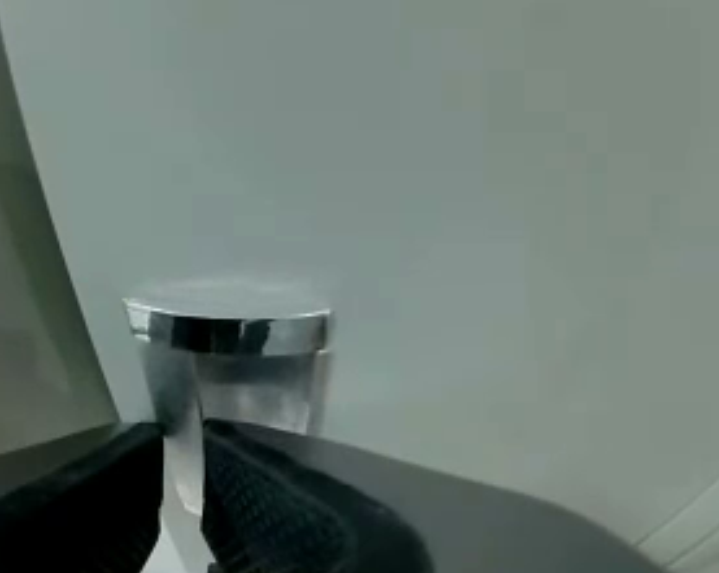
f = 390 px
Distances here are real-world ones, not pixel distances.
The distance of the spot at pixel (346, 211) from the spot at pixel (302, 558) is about 7.1 cm.
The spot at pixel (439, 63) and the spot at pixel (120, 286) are 8.4 cm apart.
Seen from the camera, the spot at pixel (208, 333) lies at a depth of 9.0 cm.
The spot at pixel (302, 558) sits 7.5 cm from the camera.
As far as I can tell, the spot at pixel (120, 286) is 8.0 cm from the camera.
